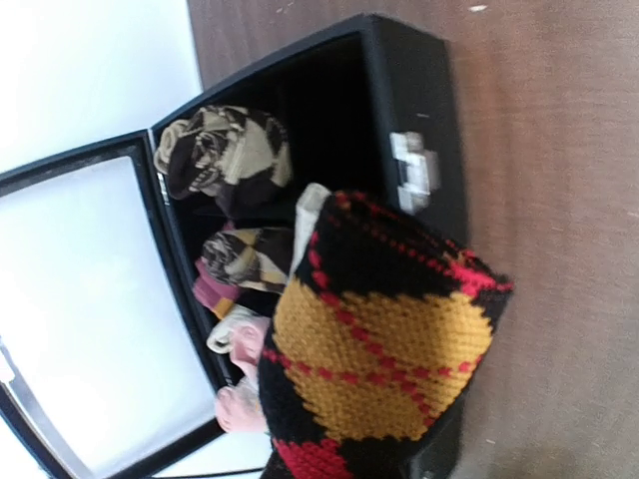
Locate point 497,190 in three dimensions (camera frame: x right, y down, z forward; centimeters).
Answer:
(9.4, -3.3, 16.9)

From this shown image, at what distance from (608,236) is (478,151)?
85mm

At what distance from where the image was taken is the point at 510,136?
0.15 meters

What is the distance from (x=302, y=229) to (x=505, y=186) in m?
0.11

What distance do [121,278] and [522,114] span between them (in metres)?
0.35

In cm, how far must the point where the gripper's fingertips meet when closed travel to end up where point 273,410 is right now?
3.7

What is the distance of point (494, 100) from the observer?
15.0cm

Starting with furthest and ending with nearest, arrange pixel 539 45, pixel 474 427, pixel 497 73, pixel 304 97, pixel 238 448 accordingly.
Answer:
1. pixel 238 448
2. pixel 474 427
3. pixel 304 97
4. pixel 497 73
5. pixel 539 45

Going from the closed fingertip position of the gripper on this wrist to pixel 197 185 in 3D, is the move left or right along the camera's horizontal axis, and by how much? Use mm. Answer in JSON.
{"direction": "left", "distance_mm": 83}

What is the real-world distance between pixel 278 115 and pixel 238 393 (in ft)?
0.86

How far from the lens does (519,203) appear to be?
16.2 centimetres

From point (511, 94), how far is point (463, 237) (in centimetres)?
8.4

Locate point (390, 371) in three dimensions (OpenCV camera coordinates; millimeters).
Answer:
(11, 22, 56)

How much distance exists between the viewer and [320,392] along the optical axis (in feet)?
0.19

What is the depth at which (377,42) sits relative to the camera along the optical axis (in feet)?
0.35

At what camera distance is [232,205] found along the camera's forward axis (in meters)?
0.20

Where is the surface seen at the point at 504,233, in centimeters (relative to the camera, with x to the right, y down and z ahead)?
(10.1, -0.9, 17.4)

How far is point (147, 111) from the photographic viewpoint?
0.30 metres

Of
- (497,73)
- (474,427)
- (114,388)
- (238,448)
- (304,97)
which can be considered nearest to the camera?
(497,73)

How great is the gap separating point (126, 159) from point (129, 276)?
116 millimetres

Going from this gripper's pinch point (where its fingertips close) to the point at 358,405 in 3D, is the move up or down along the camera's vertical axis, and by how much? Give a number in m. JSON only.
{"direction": "up", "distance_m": 0.024}

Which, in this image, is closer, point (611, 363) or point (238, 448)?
point (611, 363)

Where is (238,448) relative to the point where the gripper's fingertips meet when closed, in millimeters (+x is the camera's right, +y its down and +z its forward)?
(-133, 240, 331)

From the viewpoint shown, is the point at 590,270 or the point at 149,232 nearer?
the point at 590,270

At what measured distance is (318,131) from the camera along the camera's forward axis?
199mm

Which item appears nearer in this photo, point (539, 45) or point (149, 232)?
point (539, 45)

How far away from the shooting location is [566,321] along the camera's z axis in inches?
6.39
